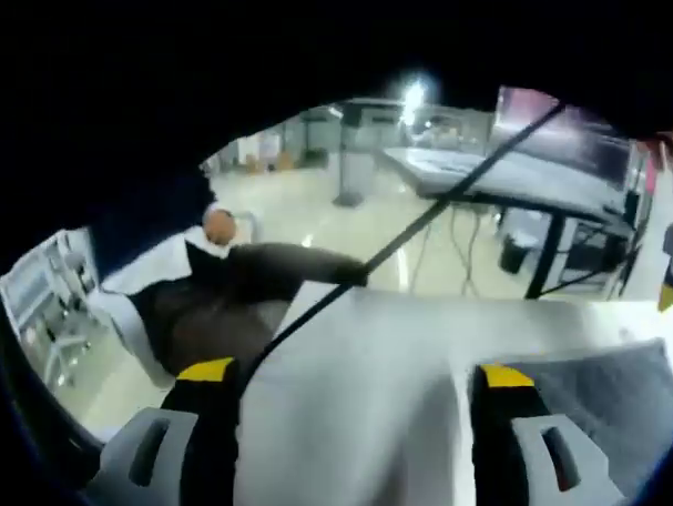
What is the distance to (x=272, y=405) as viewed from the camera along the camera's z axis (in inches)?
4.58

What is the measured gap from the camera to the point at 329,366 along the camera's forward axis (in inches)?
5.74

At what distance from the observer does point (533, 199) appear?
0.421ft

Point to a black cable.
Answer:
(400, 239)

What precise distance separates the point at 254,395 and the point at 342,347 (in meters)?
0.071

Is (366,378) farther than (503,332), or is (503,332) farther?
(503,332)

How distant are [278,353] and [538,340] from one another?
0.732ft

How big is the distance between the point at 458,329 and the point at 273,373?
0.149m

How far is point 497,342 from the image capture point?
0.151 m

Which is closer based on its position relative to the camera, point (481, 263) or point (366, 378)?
point (366, 378)

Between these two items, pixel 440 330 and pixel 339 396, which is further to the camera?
pixel 440 330

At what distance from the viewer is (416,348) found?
15.6cm

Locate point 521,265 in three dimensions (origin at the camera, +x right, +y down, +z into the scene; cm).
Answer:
(170.6, 10.6, 169.2)

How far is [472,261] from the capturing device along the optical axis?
1878 millimetres

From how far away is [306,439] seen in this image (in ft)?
0.319

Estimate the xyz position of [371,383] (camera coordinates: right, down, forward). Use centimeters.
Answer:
(2.2, 8.3, 13.2)

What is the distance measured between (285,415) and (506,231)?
270.9cm

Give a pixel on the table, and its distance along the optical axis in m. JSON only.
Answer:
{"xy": [403, 348], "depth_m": 0.157}

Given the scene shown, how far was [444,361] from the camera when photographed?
0.143 meters

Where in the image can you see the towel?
(601,397)
